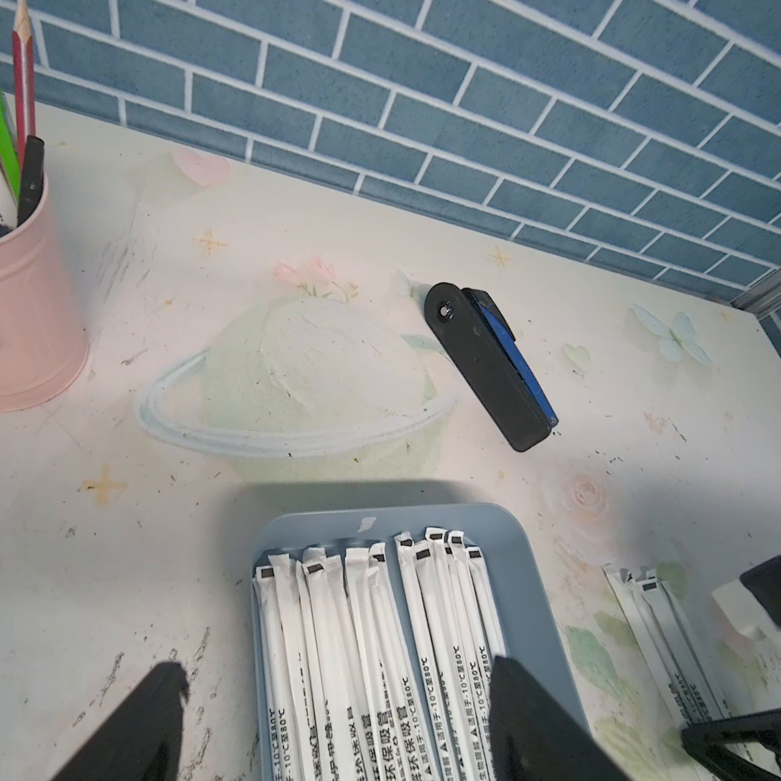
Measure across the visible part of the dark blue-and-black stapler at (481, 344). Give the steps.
True size ≈ 15.5 cm
Edges: (441, 283), (543, 439)
Apparent size = √((543 − 441)² + (439 − 283)²) = 186 px
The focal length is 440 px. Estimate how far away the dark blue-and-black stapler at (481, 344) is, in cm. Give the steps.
Depth = focal length × true size ÷ apparent size = 440 × 15.5 ÷ 186 = 36.7 cm
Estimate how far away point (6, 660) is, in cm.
21.6
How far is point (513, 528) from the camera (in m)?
0.296
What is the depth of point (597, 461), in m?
0.410
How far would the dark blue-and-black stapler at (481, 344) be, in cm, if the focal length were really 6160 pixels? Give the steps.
Depth = focal length × true size ÷ apparent size = 6160 × 15.5 ÷ 186 = 513.3 cm
